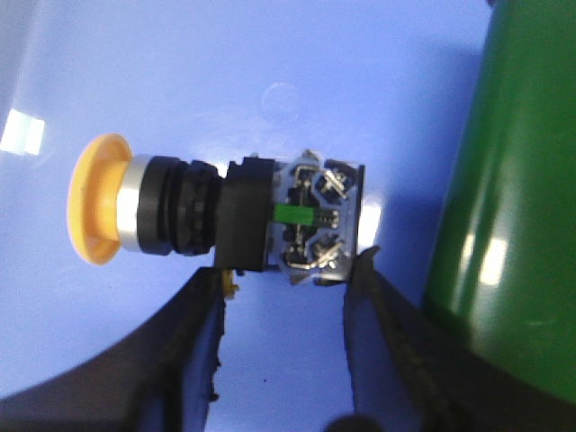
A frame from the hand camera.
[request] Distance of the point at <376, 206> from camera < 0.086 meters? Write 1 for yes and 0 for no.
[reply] 0
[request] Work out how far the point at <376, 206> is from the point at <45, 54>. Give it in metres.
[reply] 0.147
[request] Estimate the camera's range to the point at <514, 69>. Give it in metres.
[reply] 0.107
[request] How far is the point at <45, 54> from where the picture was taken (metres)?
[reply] 0.182
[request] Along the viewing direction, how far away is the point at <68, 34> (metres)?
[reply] 0.182
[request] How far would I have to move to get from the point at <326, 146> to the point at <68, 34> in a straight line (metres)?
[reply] 0.115
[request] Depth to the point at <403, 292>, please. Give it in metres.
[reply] 0.167
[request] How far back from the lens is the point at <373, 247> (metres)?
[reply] 0.160
